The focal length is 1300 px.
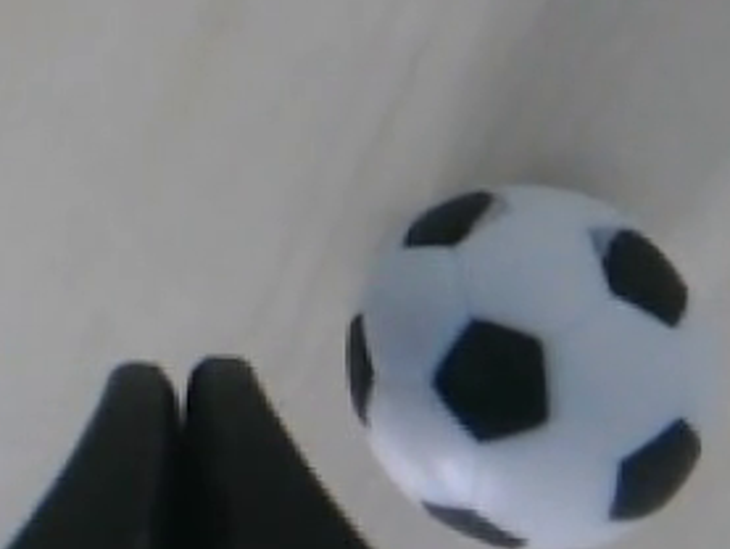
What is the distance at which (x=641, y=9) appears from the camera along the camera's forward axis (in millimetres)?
139

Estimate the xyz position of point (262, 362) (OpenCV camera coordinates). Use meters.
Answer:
(-0.012, 0.010, 0.153)

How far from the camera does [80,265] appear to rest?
14.6 centimetres

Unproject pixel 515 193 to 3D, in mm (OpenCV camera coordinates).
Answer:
(15, -8, 130)

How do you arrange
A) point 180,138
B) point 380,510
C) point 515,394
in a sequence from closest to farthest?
1. point 515,394
2. point 180,138
3. point 380,510

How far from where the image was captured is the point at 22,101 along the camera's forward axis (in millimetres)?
137

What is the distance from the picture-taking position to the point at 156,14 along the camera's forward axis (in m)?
0.134

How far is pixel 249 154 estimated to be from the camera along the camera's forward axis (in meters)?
0.142

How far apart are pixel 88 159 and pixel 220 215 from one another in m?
0.016

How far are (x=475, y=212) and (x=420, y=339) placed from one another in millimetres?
14

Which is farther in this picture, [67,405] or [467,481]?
[67,405]

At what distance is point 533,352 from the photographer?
119 mm

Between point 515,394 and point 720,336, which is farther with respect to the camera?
point 720,336

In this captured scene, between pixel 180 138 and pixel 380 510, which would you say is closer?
pixel 180 138

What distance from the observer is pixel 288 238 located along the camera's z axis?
0.147m

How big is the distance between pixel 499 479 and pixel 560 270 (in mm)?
19

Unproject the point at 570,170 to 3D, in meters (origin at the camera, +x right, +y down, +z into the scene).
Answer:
(0.022, -0.012, 0.146)

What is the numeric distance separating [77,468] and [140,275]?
0.175 ft

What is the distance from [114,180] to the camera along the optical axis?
0.466 ft

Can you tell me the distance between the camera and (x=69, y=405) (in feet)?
0.504

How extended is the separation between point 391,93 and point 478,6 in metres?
0.013

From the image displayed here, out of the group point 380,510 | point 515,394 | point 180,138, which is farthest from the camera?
point 380,510

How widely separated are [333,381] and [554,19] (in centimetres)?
4.9
